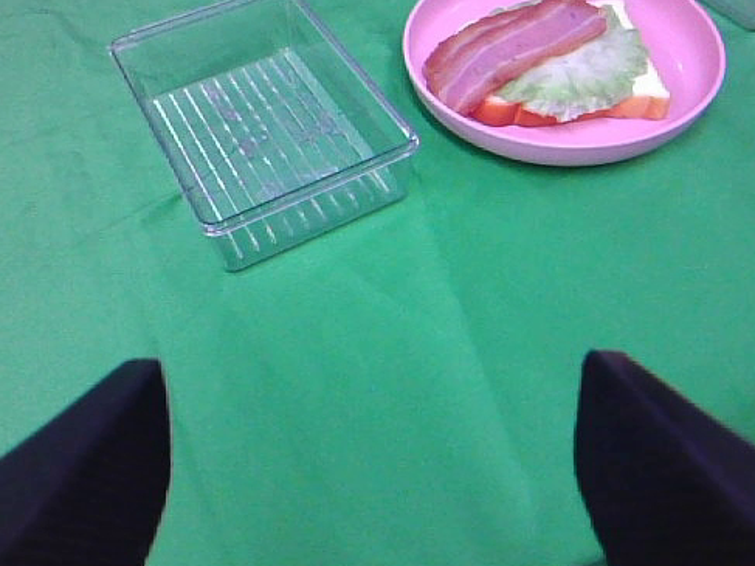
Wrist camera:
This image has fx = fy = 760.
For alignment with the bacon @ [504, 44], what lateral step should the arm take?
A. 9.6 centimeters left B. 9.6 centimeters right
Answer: B. 9.6 centimeters right
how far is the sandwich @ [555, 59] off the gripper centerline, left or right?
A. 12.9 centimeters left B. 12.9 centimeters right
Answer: B. 12.9 centimeters right
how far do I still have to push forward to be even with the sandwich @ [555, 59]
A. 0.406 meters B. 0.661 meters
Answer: A. 0.406 meters
